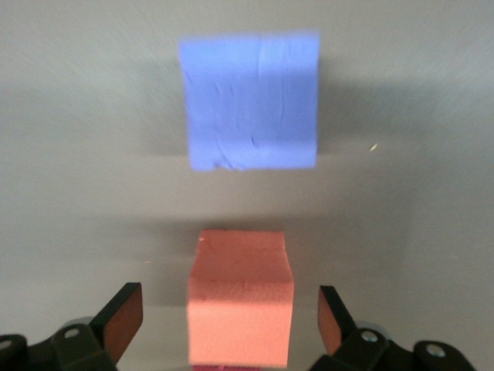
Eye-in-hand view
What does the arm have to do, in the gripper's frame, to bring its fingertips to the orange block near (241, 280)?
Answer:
right 0.6 centimeters; up 1.2 centimeters; forward 0.2 centimeters
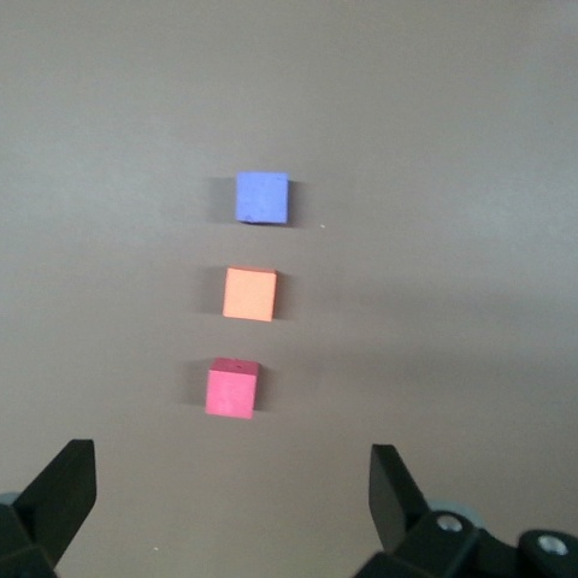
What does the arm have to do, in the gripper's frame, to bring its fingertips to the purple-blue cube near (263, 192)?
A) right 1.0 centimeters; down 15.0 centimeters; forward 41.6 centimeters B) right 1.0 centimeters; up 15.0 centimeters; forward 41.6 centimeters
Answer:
B
